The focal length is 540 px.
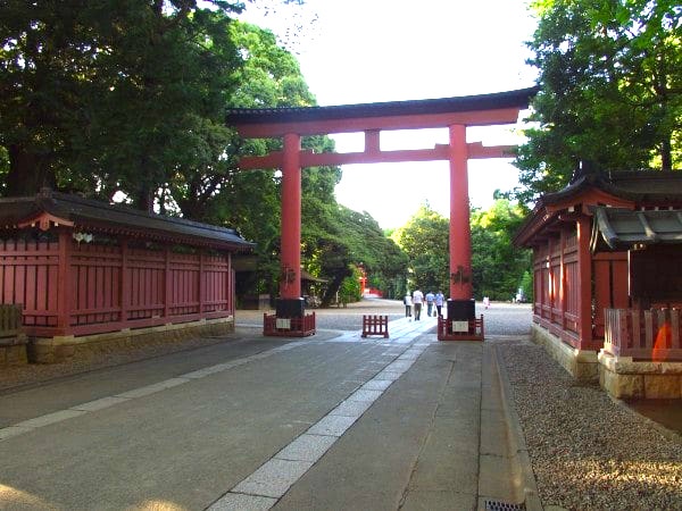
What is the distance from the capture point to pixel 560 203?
8938 mm

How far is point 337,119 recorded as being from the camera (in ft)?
59.1

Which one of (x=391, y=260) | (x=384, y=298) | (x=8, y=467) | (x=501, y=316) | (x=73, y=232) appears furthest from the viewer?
(x=384, y=298)

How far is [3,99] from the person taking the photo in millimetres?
13359

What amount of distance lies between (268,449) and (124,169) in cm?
946

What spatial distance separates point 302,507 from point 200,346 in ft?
37.3

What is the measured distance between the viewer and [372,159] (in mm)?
17734

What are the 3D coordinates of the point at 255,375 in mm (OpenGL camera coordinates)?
(-1655, -2312, -10508)

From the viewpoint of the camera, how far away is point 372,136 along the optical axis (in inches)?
701

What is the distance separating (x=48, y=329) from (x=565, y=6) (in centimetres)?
1605

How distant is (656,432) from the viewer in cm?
616

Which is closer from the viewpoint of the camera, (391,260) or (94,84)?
(94,84)

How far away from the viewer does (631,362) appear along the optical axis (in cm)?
782

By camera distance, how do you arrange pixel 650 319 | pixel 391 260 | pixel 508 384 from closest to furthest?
1. pixel 650 319
2. pixel 508 384
3. pixel 391 260

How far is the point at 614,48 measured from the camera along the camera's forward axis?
42.8 ft

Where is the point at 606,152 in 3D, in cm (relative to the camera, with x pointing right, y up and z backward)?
(663, 257, -1361)

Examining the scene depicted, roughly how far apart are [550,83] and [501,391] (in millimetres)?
11069

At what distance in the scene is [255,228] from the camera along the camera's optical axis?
2888cm

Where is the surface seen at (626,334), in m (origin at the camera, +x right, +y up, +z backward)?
(4.11, -1.14, -7.84)

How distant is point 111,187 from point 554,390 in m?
15.1

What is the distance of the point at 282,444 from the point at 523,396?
419cm

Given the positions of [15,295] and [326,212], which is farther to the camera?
[326,212]

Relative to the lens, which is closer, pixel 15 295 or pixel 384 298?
pixel 15 295
